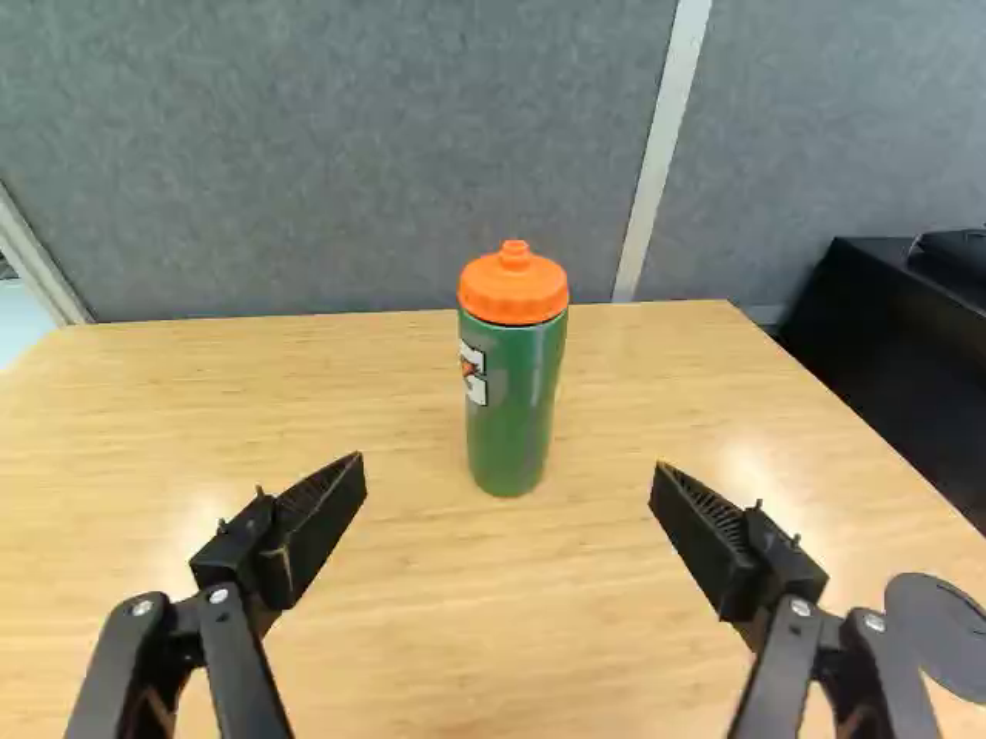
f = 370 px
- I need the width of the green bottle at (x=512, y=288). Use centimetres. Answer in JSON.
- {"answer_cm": 6.6}
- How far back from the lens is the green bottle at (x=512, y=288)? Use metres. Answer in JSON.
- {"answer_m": 0.204}
